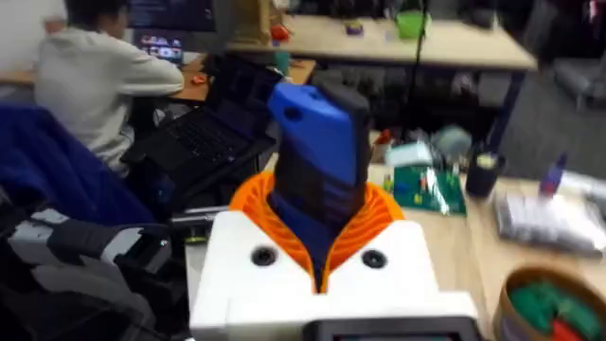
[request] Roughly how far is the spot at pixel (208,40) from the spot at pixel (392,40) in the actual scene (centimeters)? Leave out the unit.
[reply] 115.0
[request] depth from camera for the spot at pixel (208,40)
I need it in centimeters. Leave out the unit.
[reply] 213.2
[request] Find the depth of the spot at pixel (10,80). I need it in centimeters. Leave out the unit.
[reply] 189.2
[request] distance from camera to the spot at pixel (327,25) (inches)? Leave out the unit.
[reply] 104.1
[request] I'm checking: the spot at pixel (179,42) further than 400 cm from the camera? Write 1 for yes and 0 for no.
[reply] 0
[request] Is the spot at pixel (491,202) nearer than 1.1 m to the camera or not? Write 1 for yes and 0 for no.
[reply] 1
